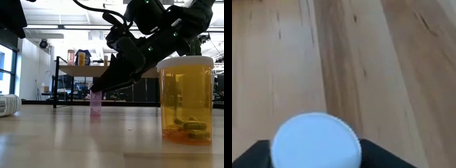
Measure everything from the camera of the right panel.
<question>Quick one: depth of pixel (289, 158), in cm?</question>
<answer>Roughly 8.9 centimetres.</answer>
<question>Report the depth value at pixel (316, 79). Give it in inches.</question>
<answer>About 7.3 inches from the camera.</answer>
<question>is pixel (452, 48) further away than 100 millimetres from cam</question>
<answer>Yes.</answer>
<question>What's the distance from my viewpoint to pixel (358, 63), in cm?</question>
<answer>Close to 19.4 centimetres.</answer>
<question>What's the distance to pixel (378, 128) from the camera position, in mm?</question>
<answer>170 millimetres.</answer>
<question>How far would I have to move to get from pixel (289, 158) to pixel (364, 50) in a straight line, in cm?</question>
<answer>Looks like 12.2 centimetres.</answer>
